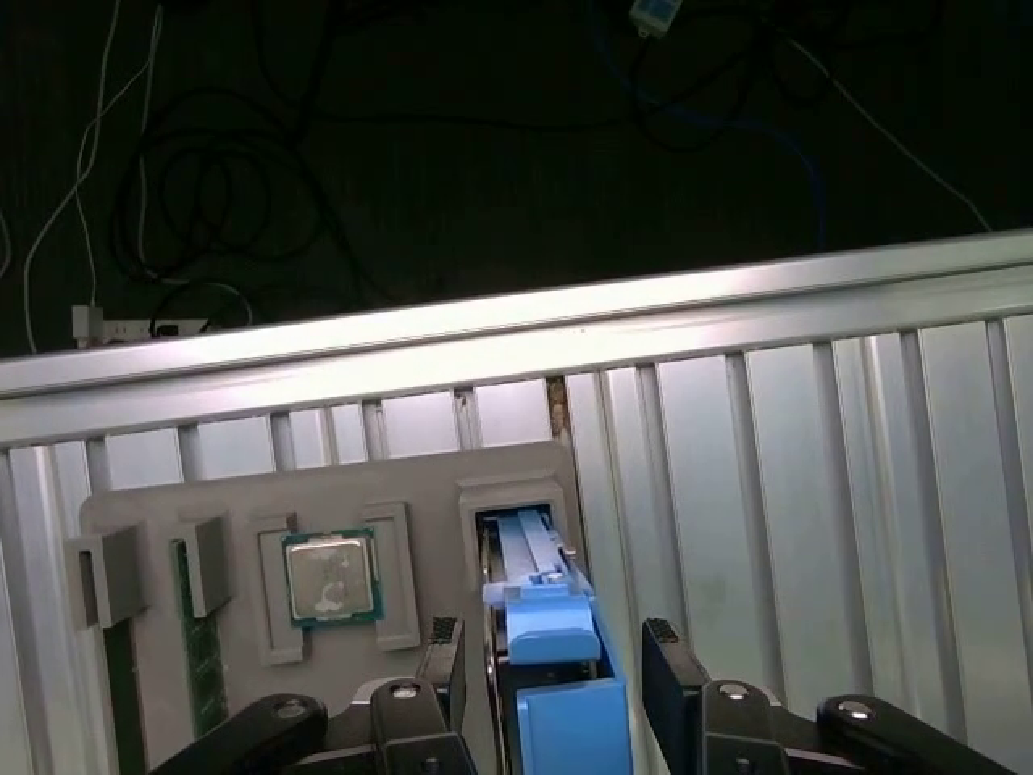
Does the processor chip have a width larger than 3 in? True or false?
False

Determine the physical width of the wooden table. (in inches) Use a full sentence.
I don't see a wooden table.

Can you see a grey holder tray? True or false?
True

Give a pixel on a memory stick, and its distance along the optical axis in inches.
column 204, row 648, 9.8 in

